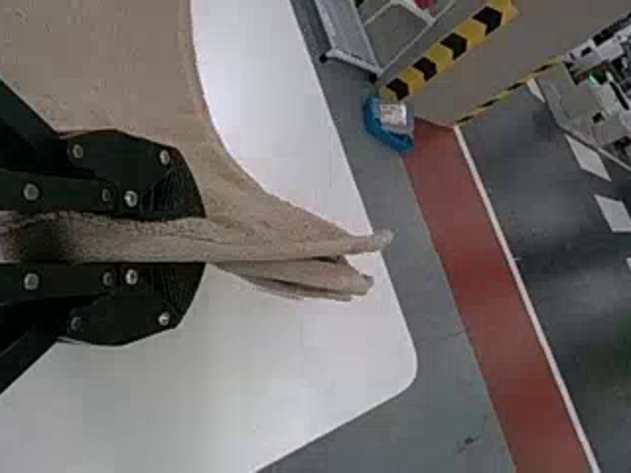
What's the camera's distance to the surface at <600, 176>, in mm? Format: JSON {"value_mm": 6416}
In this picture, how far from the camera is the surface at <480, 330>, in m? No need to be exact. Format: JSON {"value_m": 2.16}
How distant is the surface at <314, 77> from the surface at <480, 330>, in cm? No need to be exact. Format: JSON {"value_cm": 196}
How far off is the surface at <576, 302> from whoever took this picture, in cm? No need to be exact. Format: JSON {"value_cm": 336}
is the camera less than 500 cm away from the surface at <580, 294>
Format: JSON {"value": true}
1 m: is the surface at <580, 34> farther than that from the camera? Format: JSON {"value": true}
